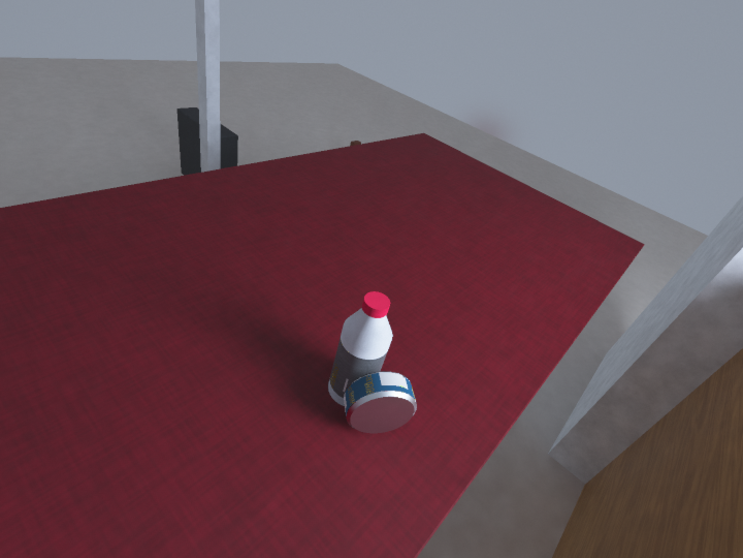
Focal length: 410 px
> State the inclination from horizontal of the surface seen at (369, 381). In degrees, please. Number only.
29
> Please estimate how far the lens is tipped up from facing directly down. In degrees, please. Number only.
53
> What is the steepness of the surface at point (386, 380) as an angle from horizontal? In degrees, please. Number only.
3
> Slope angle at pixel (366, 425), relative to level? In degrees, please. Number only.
90
